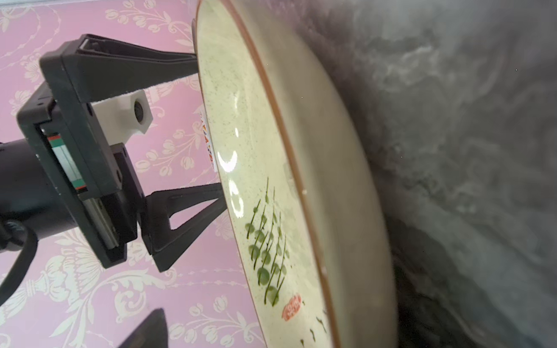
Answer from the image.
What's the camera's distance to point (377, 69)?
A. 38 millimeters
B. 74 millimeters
B. 74 millimeters
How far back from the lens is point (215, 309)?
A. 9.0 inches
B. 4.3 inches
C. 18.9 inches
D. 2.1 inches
C. 18.9 inches
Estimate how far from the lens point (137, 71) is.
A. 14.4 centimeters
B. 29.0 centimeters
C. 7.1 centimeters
A. 14.4 centimeters
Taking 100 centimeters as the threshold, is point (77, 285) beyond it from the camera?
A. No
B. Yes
A. No
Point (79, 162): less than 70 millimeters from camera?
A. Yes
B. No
B. No
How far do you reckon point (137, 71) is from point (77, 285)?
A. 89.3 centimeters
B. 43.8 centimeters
B. 43.8 centimeters
